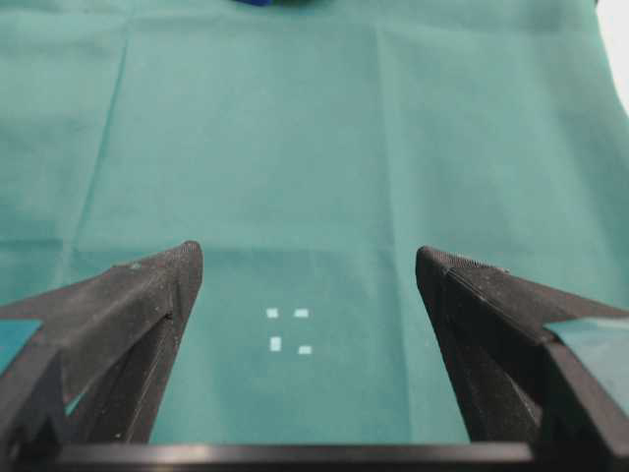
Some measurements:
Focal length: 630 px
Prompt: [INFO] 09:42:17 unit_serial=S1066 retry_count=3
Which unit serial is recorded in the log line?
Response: The unit serial is S1066.

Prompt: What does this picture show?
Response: A robot gripper's two dark fingers are held over a creased green cloth with four small pale pieces lying on it.

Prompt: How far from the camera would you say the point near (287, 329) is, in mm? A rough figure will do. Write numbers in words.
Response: four hundred thirty-nine millimetres

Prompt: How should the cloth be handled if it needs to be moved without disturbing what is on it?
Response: Take the small pale pieces off first, then lift the cloth gently by its edges.

